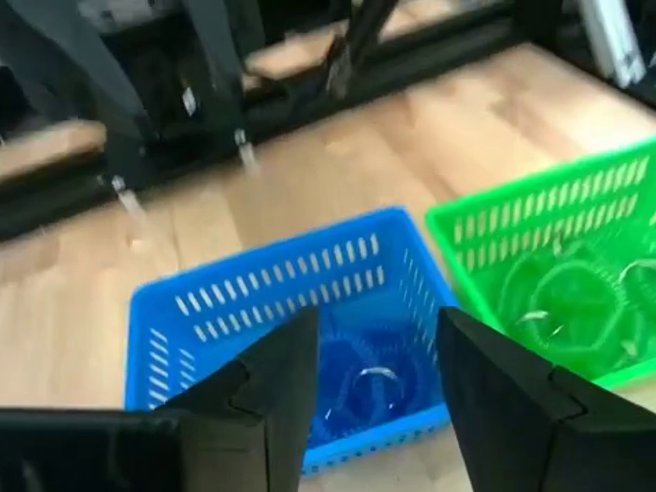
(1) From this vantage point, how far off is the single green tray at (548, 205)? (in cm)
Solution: 24.6 cm
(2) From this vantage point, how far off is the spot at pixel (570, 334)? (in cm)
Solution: 21.7 cm
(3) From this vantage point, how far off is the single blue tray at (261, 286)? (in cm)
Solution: 24.7 cm
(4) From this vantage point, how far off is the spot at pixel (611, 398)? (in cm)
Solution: 6.3 cm
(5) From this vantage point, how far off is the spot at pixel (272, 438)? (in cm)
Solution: 6.2 cm
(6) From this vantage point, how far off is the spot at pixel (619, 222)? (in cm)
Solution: 26.6 cm
